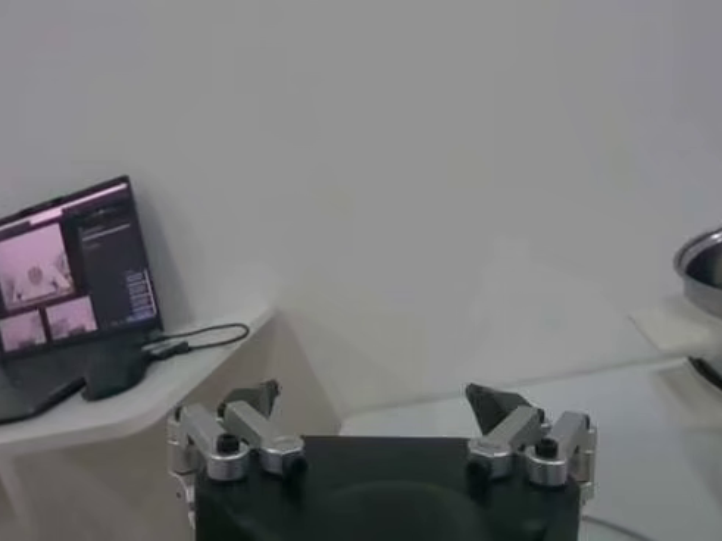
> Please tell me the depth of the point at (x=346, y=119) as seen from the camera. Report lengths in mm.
about 679 mm
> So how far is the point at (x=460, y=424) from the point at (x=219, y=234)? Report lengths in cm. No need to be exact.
about 45 cm
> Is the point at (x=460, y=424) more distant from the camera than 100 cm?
no
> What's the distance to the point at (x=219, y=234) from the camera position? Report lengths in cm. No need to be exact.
about 75 cm
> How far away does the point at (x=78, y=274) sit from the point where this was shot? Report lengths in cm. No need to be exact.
about 78 cm
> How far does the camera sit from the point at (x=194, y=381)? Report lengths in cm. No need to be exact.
about 53 cm
